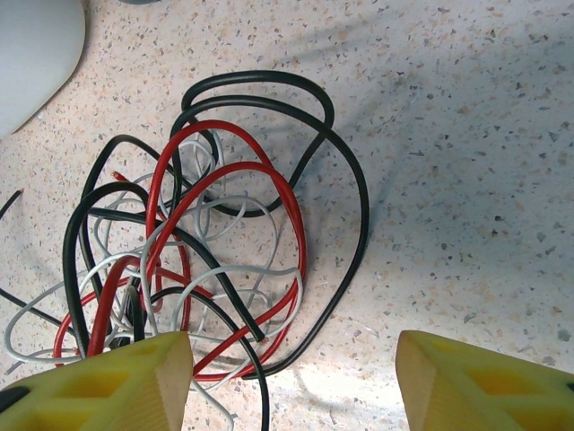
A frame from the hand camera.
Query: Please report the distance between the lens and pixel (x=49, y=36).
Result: Approximately 8.0 inches.
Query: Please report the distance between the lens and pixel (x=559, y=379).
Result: Approximately 2.5 inches.
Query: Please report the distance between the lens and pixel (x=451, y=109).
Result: Approximately 5.3 inches.
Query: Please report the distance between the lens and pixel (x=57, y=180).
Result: Approximately 9.6 inches.
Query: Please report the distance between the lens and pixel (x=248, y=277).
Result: Approximately 6.8 inches.
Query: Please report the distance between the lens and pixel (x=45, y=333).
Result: Approximately 9.8 inches.
